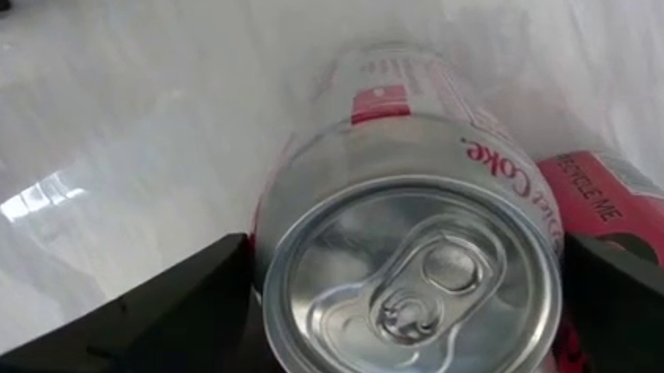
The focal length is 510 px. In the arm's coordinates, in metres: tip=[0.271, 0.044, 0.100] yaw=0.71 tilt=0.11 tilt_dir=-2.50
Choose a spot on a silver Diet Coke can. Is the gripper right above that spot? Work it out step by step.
Silver Diet Coke can: pixel (409, 288)
Going straight down, the gripper lands at: (406, 263)
Offset right in the picture ≈ 0.000 m
Offset up in the picture ≈ 0.004 m
Picture right, in the arm's axes = (cos(yaw), sin(yaw)) = (cos(0.71), sin(0.71)) = (0.758, 0.652)
Picture up, in the arm's axes = (-sin(yaw), cos(yaw)) = (-0.652, 0.758)
Move = offset right · picture right + offset up · picture up = 0.000 · (0.758, 0.652) + 0.004 · (-0.652, 0.758) = (-0.003, 0.003) m
Target = tip + move = (0.271, 0.044) + (-0.003, 0.003) = (0.268, 0.047) m
Length of the move = √((-0.003)² + 0.003²) = 0.004 m
Lined up (within 0.02 m)? 0.004 < 0.02, so yes
